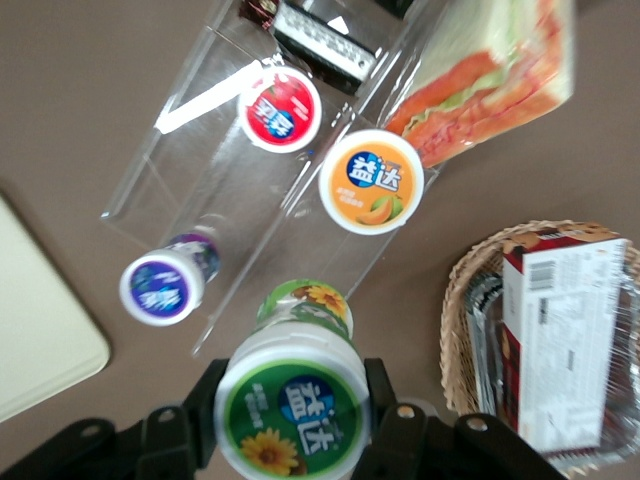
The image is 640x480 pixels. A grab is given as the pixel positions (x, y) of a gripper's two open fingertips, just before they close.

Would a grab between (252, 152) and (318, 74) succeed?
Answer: Yes

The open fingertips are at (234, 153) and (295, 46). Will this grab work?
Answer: Yes

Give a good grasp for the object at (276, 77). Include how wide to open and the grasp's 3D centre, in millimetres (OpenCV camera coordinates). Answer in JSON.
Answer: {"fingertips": [[252, 156], [318, 71]], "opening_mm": 77, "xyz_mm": [-28, -92, 280]}

